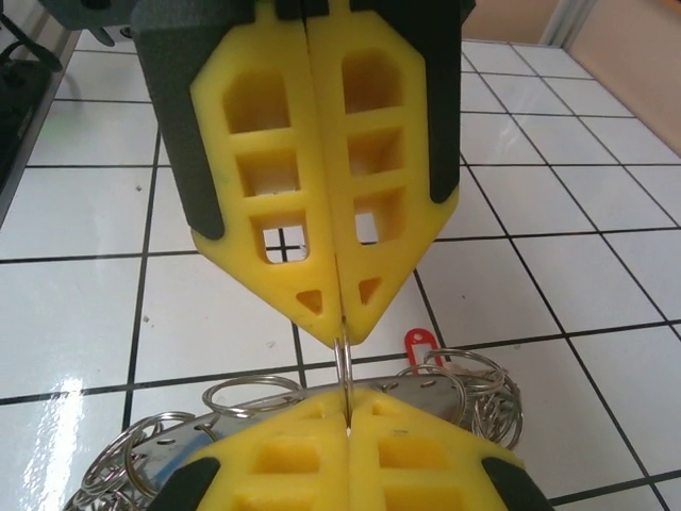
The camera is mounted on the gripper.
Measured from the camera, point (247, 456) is 0.065m away.
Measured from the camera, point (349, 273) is 0.083m away.
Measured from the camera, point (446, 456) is 0.065m away.
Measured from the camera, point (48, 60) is 0.395m away.
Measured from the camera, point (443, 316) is 0.307m away.
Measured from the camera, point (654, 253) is 0.389m away.
